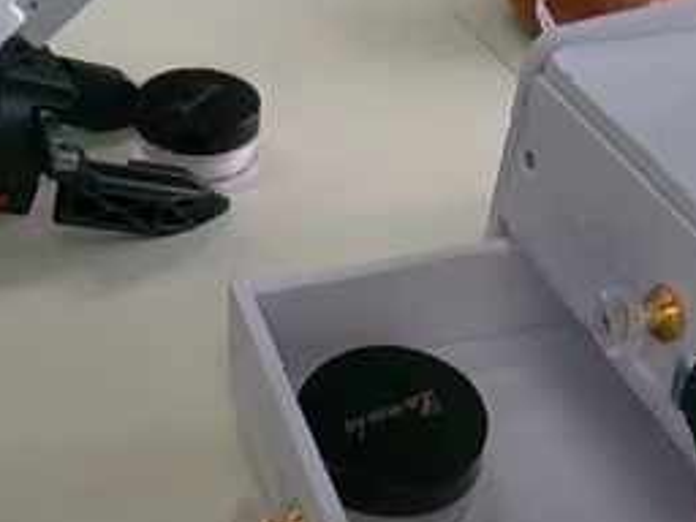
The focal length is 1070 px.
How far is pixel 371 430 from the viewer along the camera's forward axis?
296 millimetres

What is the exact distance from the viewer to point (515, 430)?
1.111 ft

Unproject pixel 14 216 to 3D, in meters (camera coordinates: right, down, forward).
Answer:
(-0.135, -0.019, 0.421)

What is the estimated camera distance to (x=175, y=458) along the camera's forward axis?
0.33 metres

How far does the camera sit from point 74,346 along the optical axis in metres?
0.37

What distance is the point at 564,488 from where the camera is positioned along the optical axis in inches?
12.77

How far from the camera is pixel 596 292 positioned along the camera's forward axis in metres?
0.29

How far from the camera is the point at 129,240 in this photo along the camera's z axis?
41.7 cm

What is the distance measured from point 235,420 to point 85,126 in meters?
0.15

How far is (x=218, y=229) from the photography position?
431 mm

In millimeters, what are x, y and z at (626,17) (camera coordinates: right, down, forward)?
(78, -69, 316)

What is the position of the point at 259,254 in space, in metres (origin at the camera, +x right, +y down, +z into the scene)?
(-0.035, -0.003, 0.420)

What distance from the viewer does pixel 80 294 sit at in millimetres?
388
